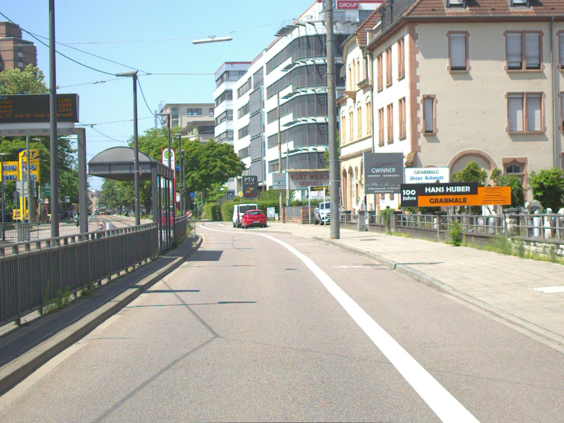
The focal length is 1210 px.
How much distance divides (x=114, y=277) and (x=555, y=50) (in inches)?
1914

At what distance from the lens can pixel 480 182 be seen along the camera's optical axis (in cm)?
5255

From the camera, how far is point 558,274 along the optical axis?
22401mm

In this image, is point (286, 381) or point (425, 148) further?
point (425, 148)

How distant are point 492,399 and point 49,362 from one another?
4198mm

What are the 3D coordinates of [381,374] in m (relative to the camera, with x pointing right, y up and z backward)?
(0.88, -1.43, -10.70)

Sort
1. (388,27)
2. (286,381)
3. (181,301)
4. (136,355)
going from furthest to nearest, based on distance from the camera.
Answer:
(388,27) → (181,301) → (136,355) → (286,381)

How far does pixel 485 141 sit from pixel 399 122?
8.05 m

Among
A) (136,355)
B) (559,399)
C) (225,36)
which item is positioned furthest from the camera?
(225,36)

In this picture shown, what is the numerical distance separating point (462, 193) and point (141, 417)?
44588mm

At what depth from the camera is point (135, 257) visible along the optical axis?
988 inches

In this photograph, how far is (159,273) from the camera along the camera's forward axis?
25.0m

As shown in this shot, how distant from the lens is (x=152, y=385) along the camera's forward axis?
10.0 meters

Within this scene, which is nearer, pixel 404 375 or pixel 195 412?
pixel 195 412

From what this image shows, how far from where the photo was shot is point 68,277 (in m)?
16.6

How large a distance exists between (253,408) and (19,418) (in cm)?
168

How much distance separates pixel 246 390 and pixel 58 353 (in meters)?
2.69

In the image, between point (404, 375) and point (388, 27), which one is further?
point (388, 27)

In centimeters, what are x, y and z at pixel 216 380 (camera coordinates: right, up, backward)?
(-55, -142, -1023)

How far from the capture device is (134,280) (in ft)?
73.1

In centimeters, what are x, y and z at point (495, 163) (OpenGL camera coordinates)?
(1159, 258, -6556)

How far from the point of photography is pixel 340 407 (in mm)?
9057

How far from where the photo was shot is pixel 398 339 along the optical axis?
13.4m
